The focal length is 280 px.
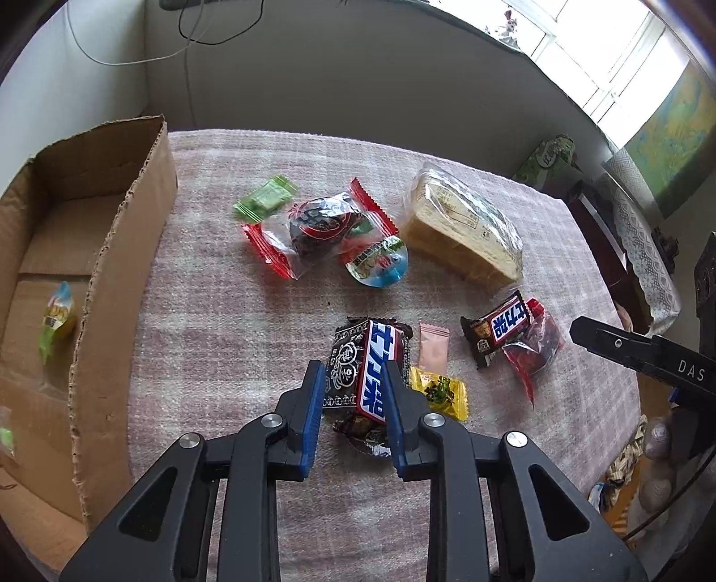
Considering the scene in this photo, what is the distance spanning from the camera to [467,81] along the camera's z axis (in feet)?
1.575

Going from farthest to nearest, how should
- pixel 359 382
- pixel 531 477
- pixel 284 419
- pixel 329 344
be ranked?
pixel 329 344
pixel 359 382
pixel 284 419
pixel 531 477

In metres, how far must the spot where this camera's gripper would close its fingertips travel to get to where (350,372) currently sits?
0.002

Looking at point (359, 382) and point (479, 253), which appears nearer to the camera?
point (359, 382)

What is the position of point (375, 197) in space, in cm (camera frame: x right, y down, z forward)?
(1.9, -8.5, 22.2)

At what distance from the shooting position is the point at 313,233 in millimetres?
151

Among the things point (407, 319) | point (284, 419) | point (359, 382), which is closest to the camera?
point (284, 419)

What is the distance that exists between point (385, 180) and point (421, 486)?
243mm

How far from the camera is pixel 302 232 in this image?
0.150 meters

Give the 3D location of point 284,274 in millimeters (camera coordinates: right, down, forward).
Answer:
(-38, -13, 148)

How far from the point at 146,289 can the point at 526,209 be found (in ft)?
1.360

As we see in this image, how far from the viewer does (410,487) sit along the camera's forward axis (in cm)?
12.8

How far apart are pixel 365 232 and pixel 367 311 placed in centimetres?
5.0

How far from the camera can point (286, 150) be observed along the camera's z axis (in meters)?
0.221

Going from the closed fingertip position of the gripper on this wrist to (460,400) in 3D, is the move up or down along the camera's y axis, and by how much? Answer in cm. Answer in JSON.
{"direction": "down", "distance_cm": 3.0}

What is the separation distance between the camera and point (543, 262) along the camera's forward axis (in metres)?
0.265

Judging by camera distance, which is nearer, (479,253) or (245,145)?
(479,253)

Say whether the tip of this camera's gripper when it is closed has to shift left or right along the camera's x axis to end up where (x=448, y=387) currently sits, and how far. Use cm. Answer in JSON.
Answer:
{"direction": "right", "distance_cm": 5.8}

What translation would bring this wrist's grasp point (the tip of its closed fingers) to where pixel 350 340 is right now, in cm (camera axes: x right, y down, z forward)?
(-0.1, -1.2, 1.4)

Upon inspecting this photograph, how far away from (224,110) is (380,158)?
48.3 cm

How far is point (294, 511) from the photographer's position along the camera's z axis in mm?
107

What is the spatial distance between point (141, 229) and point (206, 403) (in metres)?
0.098

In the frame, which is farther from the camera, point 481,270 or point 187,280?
point 481,270

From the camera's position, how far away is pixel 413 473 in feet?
0.216

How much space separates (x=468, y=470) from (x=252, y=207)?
0.193m

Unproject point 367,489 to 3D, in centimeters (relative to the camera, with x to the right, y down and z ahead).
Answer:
(0.8, 10.3, 12.2)

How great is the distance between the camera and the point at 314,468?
122 millimetres
